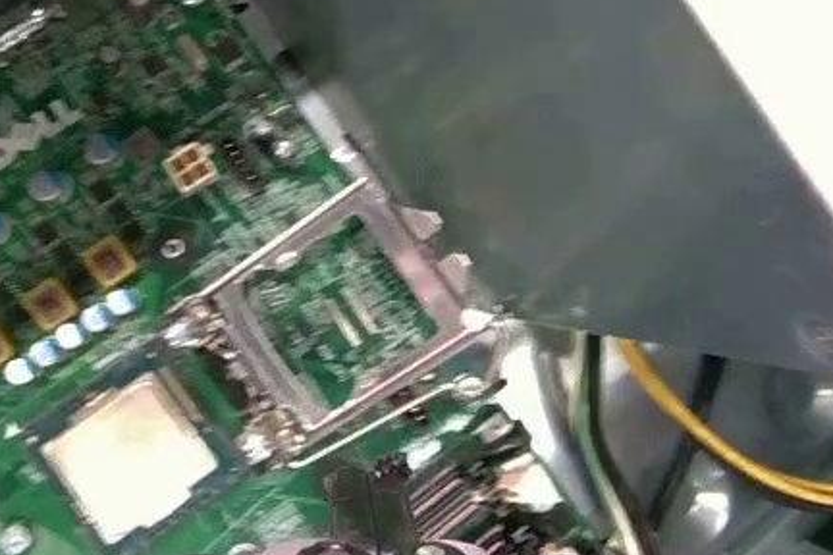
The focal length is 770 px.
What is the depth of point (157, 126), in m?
0.206
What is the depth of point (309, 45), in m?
0.199
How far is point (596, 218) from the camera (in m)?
0.117
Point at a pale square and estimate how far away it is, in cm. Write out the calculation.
Position in the image: (134, 448)
Edge pixels: (76, 499), (186, 417)
Size in pixels = √((186 - 76)² + (499 - 417)²) = 137 px
True size ≈ 3.4 cm
Distance = focal length · true size / size in pixels = 770 · 3.4 / 137 = 19.1 cm
